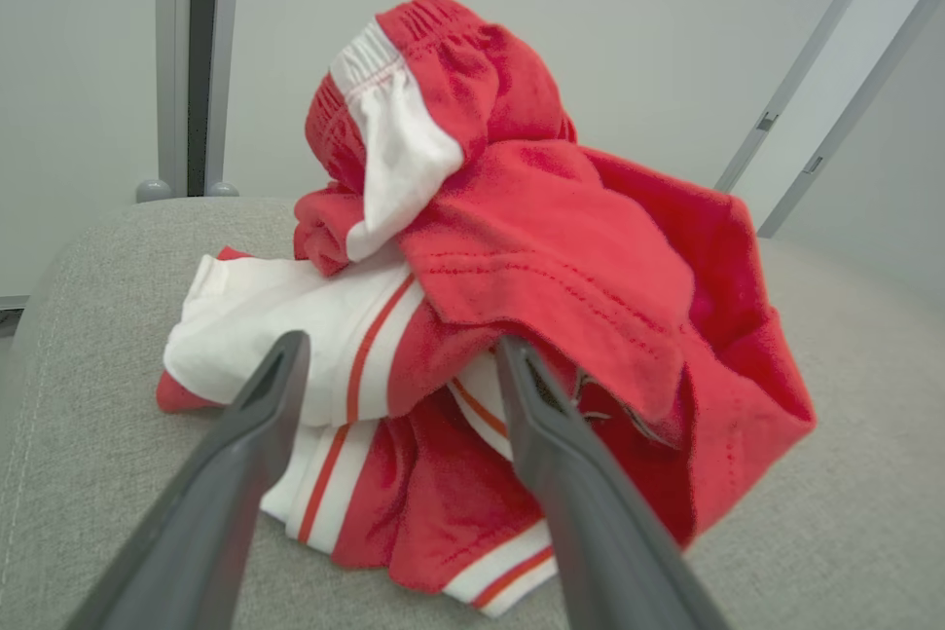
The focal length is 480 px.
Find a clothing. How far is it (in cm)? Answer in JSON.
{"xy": [468, 297], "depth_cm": 10.6}
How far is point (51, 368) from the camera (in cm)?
21.5
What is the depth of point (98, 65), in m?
0.477
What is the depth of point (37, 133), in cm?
48.9
